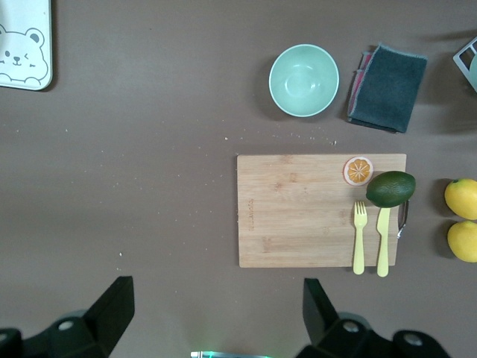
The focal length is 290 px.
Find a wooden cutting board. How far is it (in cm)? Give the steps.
Position in the image: (297, 199)
Endpoints: (321, 154), (322, 266)
Span in pixels = sqrt((322 - 321)**2 + (266 - 154)**2) = 112 px
Real span ~ 23.6 cm
Depth = focal length * real span / span in pixels = 290 * 23.6 / 112 = 61.1 cm
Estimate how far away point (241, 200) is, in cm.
58.0
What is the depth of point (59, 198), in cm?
60.3
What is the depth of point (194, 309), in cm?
64.9
